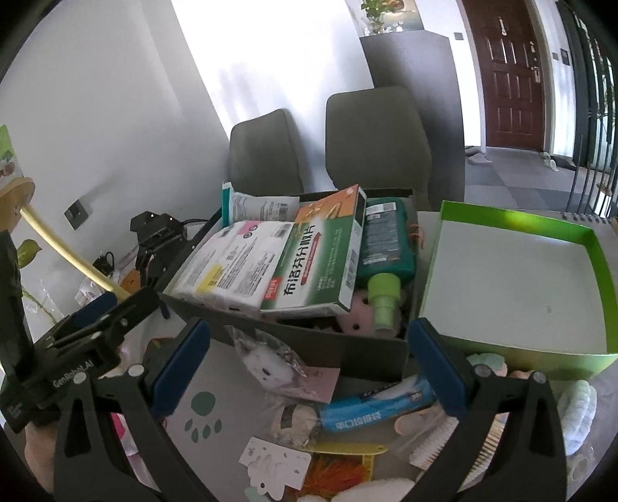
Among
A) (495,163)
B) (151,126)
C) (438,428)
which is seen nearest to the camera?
(438,428)

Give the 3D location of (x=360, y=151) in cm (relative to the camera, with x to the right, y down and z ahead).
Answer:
(20.1, -40.2, 88.0)

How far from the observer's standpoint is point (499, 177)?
1493 millimetres

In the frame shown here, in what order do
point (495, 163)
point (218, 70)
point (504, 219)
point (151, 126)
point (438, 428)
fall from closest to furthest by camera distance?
point (438, 428), point (504, 219), point (151, 126), point (218, 70), point (495, 163)

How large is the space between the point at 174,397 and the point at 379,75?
41.37 inches

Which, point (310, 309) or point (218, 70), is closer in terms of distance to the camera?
point (310, 309)

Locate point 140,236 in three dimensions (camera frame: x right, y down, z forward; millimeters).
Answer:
(-332, -28, 373)

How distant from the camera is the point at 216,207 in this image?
1187 mm

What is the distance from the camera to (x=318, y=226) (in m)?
0.237

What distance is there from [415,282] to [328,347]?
0.287ft

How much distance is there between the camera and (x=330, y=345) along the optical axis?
0.574 ft

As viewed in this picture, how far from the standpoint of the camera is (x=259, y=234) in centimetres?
28.7

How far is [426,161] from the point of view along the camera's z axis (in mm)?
790

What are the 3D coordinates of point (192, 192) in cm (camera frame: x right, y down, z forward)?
(-58.6, -29.1, 104.5)

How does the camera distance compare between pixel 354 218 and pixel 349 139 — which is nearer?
pixel 354 218

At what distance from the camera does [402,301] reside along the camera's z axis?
0.550 ft

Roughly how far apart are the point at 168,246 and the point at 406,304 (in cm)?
42.6

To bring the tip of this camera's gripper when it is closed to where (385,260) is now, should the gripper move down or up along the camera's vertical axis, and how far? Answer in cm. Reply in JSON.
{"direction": "up", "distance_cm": 3.0}

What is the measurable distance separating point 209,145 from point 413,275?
1267 mm

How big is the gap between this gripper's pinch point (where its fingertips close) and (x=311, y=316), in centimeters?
5.3

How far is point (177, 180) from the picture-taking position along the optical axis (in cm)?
95.6

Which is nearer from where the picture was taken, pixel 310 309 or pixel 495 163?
pixel 310 309

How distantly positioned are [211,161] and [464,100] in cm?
232.6

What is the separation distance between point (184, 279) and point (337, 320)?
20.1cm

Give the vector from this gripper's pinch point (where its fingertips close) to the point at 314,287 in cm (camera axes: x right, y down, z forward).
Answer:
(0.2, -0.9, 5.2)

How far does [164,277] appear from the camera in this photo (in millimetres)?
286

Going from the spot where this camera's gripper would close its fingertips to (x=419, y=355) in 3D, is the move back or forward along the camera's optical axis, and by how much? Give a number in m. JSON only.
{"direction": "back", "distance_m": 0.042}
